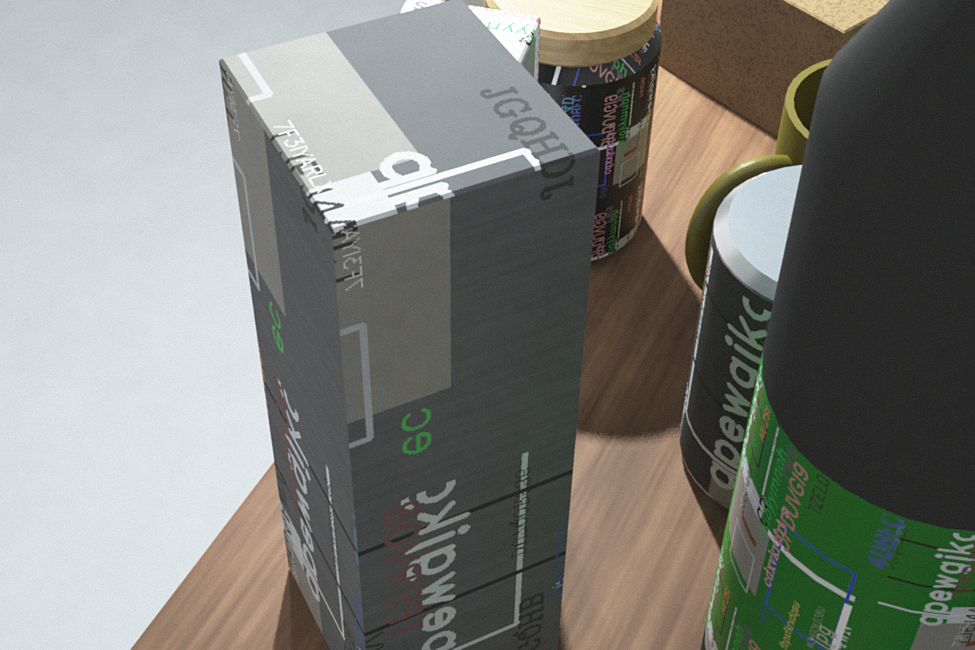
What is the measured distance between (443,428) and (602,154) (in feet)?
0.740

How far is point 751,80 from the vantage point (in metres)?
0.669

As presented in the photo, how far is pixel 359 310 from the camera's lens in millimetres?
323

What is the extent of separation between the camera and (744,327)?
0.454 m

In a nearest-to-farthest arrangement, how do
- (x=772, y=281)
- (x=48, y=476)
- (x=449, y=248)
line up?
(x=449, y=248)
(x=772, y=281)
(x=48, y=476)

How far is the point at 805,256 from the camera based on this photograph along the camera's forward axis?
30.6 centimetres

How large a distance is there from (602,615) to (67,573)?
1003mm

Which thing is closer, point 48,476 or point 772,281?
point 772,281

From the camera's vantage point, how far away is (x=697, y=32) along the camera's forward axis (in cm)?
68.3

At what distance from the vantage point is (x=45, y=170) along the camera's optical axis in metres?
1.812

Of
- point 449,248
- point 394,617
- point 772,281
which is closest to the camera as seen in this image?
point 449,248

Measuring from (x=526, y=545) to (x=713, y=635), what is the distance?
59 mm

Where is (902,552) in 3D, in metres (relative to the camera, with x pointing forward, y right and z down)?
(0.324, 0.094, 0.052)

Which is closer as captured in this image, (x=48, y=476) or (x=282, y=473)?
(x=282, y=473)

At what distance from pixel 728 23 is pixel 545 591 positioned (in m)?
0.328

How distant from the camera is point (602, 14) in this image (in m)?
0.535

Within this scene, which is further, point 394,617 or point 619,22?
point 619,22

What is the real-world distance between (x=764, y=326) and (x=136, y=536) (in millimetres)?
1069

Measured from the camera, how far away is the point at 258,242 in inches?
14.70

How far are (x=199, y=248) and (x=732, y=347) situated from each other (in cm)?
131.9

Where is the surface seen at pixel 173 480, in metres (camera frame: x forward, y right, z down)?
(1.455, -0.318, 0.158)

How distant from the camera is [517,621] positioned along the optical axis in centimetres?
44.3

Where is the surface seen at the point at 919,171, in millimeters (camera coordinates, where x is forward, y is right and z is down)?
(268, 81, -29)
